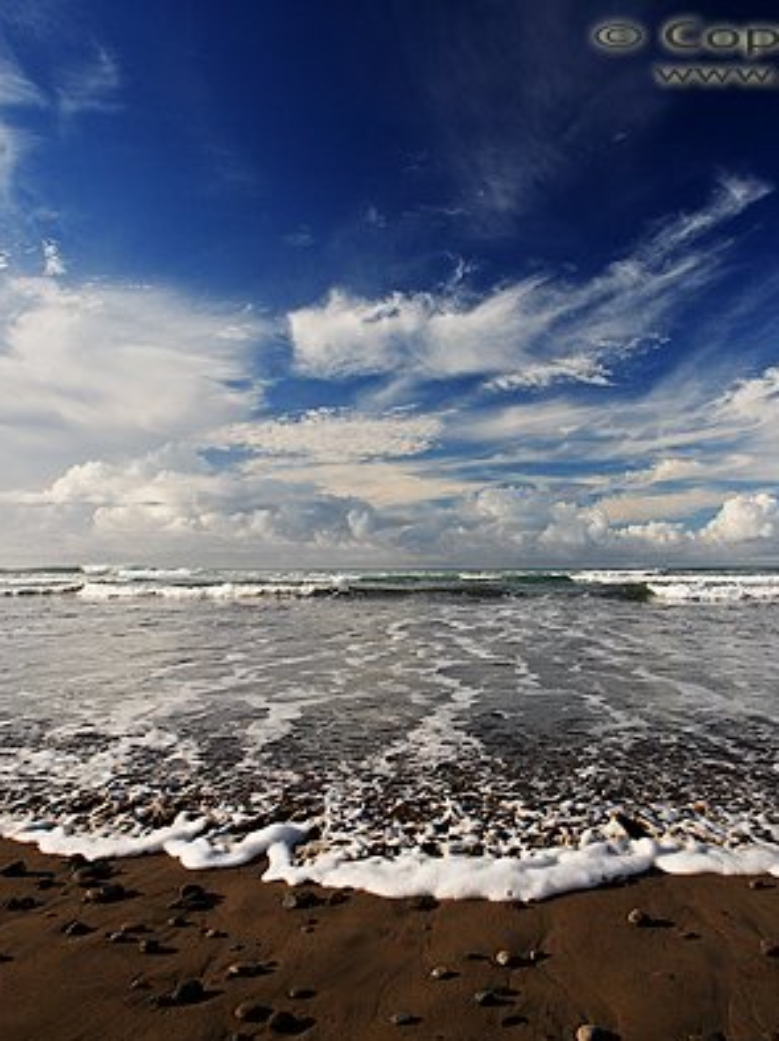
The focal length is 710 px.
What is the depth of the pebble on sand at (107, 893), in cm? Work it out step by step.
Endpoints: (83, 895), (127, 892)
Actual span: about 29.3 cm
Span in pixels = sqrt((127 - 83)^2 + (895 - 892)^2) = 44 px
Depth = focal length * actual span / span in pixels = 710 * 29.3 / 44 = 472.8 cm
